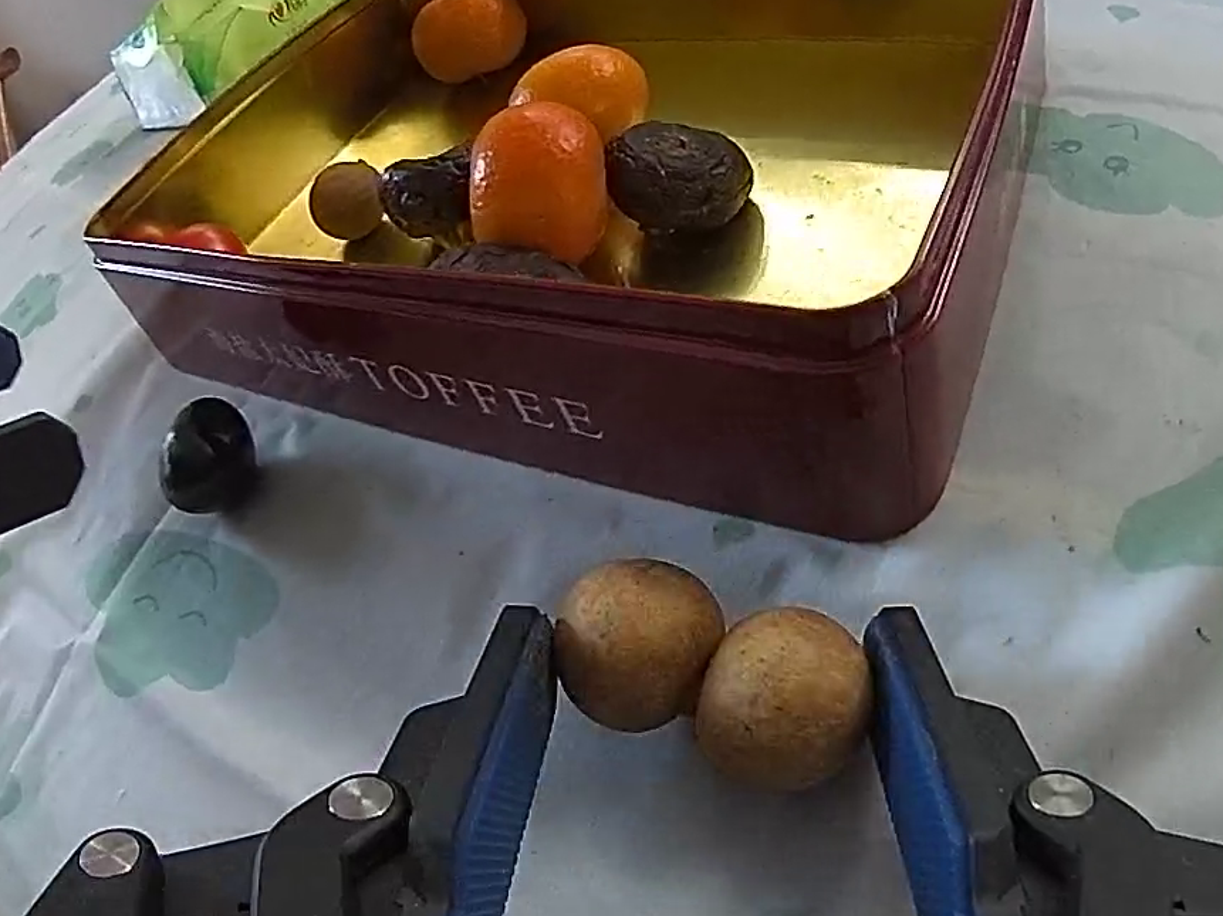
Which is safer from a crop that removes the bottom part of the photo, the smoother oval orange fruit seen at x=472, y=29 or the dark wrinkled fruit seen at x=669, y=175?
the smoother oval orange fruit
Which direction word would guide someone correctly about where the dark wrinkled fruit seen at x=669, y=175 is relative to the smoother oval orange fruit seen at x=472, y=29, left or right?
right
Pulled directly away from the camera, would the small orange seen at x=536, y=162 lead the way ahead of the smoother oval orange fruit seen at x=472, y=29?
no
To crop away whatever lies beyond the smoother oval orange fruit seen at x=472, y=29, on the side opposite the dark wrinkled fruit seen at x=669, y=175, which edge of the image would you trim, left or right?
left
